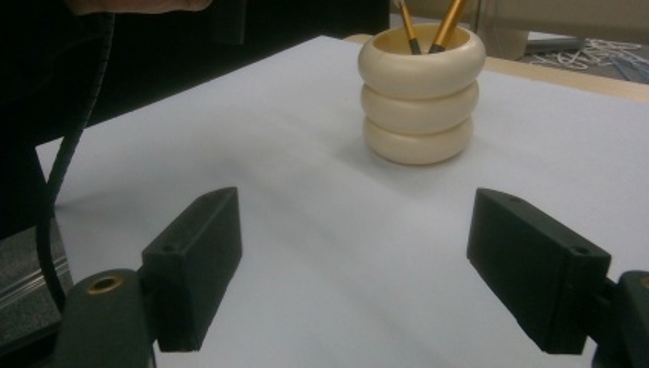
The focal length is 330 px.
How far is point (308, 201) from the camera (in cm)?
28.5
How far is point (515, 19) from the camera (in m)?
1.377
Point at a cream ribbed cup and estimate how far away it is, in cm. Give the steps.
Location: (420, 88)
Endpoints: (362, 97), (478, 95)
Size in pixels = sqrt((478 - 362)**2 + (97 - 95)**2) = 116 px
True size ~ 9.6 cm
Depth = focal length * true size / size in pixels = 330 * 9.6 / 116 = 27.3 cm
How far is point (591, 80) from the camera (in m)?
0.423
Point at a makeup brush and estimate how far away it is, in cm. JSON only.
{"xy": [409, 29], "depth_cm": 29.7}
